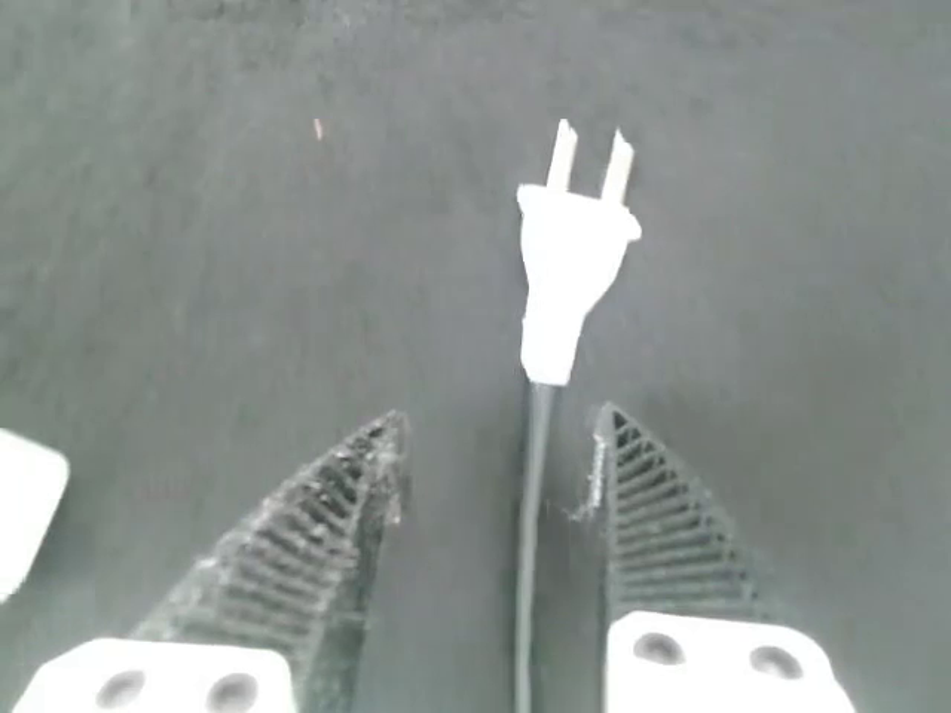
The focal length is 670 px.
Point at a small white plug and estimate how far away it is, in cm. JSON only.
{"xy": [575, 236], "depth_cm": 15.1}
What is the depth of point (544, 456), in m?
0.156
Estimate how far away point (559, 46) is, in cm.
14.6
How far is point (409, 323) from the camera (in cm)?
14.9
